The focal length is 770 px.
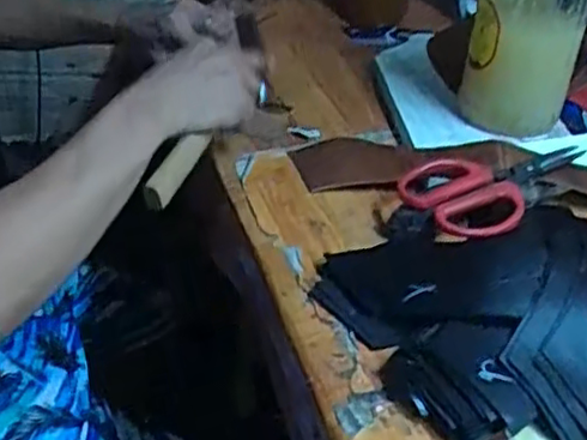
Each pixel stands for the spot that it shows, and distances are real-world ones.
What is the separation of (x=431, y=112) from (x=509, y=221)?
0.658 ft

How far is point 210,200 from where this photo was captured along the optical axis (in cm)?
92.8

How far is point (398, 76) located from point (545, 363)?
41.9 centimetres

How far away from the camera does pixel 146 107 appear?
1.926ft

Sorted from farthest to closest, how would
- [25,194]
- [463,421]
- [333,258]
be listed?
1. [333,258]
2. [25,194]
3. [463,421]

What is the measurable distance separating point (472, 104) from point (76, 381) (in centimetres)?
47.5

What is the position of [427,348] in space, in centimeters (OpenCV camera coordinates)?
(8.3, 8.0, 48.3)

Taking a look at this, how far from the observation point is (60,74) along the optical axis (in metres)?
1.124

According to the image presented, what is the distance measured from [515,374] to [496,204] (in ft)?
0.558

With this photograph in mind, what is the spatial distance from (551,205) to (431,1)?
0.473 m

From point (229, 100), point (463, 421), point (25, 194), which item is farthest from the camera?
point (229, 100)

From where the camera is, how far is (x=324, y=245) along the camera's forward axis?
60.2 cm

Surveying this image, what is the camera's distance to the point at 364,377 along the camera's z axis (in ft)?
1.601

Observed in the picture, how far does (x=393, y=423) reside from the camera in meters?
0.456

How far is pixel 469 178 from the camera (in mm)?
624

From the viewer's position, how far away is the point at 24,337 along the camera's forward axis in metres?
0.821

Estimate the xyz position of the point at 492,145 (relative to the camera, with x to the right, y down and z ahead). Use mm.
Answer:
(176, -66, 682)

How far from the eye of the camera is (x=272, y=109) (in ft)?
2.474

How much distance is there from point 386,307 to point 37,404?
0.375 meters

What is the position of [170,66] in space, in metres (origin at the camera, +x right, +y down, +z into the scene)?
(-0.103, -0.128, 0.634)

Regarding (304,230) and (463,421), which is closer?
(463,421)

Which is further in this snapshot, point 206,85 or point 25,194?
point 206,85

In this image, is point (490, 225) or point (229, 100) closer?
point (490, 225)
